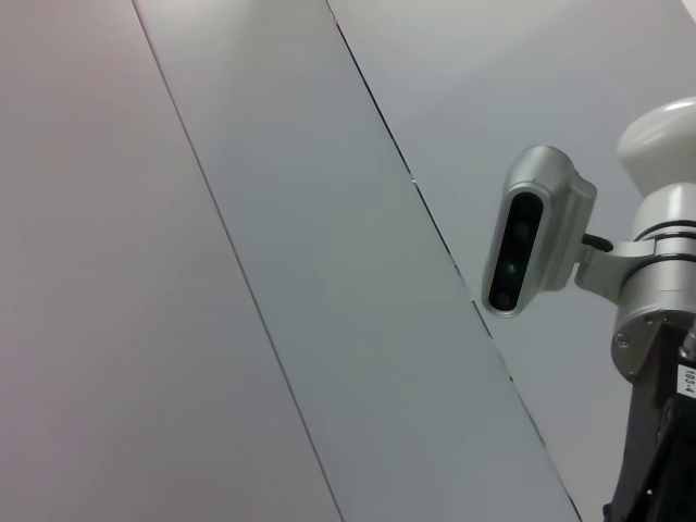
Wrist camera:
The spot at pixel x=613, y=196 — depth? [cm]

approx. 81.5 centimetres

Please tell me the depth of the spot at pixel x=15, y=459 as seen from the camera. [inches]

approx. 17.0 inches

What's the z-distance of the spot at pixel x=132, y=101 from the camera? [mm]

approx. 629 millimetres

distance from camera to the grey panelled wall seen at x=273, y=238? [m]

approx. 0.696 metres

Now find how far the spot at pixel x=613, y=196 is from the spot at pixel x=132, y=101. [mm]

approx. 566 millimetres

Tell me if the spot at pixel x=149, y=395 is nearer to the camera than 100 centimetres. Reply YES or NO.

YES

